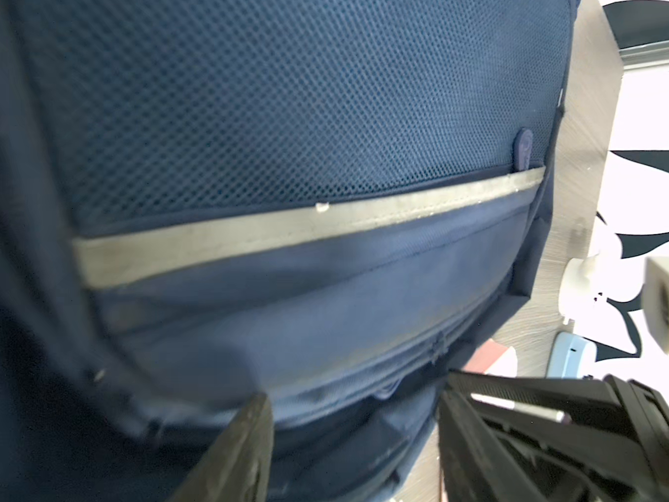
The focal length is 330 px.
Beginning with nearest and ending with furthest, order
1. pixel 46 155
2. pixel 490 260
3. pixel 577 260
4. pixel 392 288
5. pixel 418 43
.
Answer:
pixel 46 155 < pixel 418 43 < pixel 392 288 < pixel 490 260 < pixel 577 260

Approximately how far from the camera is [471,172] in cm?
13.5

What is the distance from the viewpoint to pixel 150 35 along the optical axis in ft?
0.195

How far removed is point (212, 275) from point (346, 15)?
0.068 meters

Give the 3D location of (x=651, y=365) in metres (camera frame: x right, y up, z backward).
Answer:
(0.520, -0.176, -0.532)

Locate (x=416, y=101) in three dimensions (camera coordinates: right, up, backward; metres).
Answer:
(0.026, 0.045, -0.101)

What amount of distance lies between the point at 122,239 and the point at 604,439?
178 mm

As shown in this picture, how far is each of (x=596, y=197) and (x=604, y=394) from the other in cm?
52.8

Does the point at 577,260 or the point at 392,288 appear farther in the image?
the point at 577,260

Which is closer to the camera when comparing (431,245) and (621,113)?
(431,245)

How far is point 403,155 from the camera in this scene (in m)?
0.107

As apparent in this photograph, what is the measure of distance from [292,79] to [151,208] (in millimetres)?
41

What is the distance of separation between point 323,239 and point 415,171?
0.140 feet

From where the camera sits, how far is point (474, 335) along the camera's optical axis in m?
0.198

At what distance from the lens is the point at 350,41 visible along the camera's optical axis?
3.22 inches

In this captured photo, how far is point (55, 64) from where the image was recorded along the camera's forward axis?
56mm

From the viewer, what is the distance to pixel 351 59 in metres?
0.084

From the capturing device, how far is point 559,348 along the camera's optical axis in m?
0.489

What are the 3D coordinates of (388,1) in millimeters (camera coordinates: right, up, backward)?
(14, 62, -83)

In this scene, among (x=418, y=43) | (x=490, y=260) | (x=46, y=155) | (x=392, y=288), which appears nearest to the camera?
(x=46, y=155)

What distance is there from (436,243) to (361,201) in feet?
0.147

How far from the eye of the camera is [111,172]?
6.4cm

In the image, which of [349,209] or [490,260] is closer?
[349,209]
